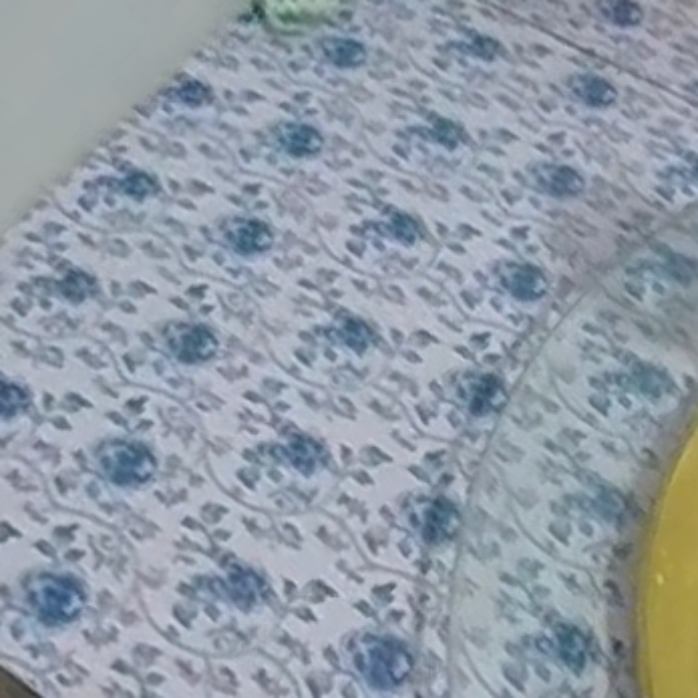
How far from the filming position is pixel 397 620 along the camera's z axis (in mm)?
458

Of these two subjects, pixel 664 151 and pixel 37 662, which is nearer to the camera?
pixel 37 662

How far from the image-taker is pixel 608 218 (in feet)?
1.79

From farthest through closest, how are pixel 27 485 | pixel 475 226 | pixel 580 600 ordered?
pixel 475 226 > pixel 27 485 > pixel 580 600

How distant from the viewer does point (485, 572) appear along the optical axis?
464mm

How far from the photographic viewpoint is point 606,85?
0.59m

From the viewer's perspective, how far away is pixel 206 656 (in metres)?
0.46

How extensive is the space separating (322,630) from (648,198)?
0.831ft

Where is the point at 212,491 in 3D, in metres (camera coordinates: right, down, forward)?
(-0.055, 0.058, 0.492)

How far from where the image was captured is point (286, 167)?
1.874ft

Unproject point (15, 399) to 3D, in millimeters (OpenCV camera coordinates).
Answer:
(-140, 21, 518)

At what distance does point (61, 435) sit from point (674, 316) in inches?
10.60

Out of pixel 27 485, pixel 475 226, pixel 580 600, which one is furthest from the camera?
pixel 475 226

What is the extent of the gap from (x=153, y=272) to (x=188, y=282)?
1.7 centimetres

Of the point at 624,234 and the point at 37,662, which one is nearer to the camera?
the point at 37,662

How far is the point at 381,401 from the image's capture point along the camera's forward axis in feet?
1.67

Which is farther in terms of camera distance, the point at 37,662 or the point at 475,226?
the point at 475,226

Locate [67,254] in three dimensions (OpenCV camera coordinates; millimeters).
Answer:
(-127, -43, 554)

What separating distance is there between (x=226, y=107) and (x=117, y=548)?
22.8 centimetres

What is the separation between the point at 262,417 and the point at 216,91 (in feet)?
0.60

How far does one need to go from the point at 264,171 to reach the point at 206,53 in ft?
0.27

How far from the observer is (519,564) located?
1.522 feet

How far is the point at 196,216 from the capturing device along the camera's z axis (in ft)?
1.83
